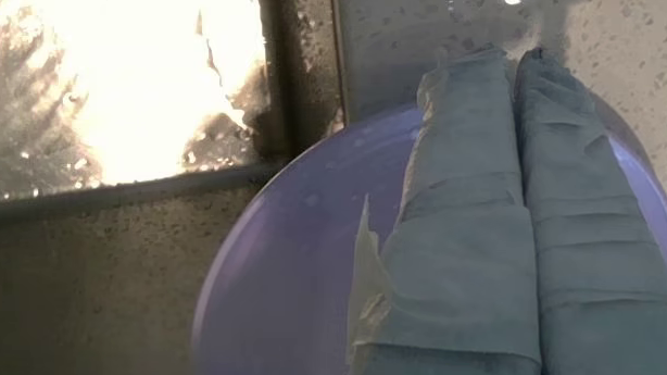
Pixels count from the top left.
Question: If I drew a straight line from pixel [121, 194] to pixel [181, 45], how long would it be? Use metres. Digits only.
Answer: 0.109

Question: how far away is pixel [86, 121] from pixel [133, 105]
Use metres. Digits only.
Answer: 0.030

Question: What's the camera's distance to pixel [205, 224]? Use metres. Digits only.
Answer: 0.480

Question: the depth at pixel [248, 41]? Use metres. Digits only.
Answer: 0.466

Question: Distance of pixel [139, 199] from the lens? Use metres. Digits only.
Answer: 0.497

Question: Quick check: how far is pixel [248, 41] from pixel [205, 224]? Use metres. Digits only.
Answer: 0.122

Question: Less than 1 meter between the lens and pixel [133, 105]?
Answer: Yes.

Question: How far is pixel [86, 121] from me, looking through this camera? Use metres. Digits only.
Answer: 0.478

